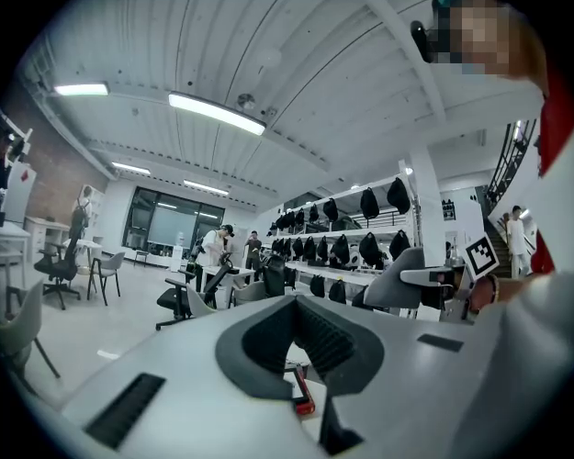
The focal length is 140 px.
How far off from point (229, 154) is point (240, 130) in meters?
0.746

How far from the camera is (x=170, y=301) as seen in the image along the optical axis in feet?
3.700

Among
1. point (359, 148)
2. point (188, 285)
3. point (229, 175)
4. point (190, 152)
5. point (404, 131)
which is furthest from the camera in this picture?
point (229, 175)

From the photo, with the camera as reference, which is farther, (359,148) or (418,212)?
(359,148)

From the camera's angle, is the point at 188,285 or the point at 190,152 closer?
the point at 188,285

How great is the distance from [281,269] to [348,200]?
3.472ft

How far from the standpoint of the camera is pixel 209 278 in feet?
6.897

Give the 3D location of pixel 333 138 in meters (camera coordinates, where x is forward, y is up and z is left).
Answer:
(1.800, 1.385, -0.698)

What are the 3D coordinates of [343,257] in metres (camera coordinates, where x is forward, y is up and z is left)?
(1.184, -0.255, -0.514)

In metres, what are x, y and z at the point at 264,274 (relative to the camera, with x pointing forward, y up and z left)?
(1.595, -0.530, 0.263)

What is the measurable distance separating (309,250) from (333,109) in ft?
5.811

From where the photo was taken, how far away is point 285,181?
3.326m

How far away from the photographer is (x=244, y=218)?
4.750 m

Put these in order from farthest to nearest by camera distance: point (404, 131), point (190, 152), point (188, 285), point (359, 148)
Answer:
point (190, 152)
point (359, 148)
point (404, 131)
point (188, 285)

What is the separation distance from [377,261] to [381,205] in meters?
0.811

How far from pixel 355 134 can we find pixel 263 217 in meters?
3.865

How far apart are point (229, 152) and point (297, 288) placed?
2.730 m

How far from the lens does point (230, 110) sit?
1.170 m

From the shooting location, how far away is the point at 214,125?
174.0cm

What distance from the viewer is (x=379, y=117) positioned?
124.2 centimetres

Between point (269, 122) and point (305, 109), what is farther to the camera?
point (269, 122)

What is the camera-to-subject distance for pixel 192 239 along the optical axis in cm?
417.2

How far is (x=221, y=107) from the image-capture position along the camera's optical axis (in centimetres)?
112.4
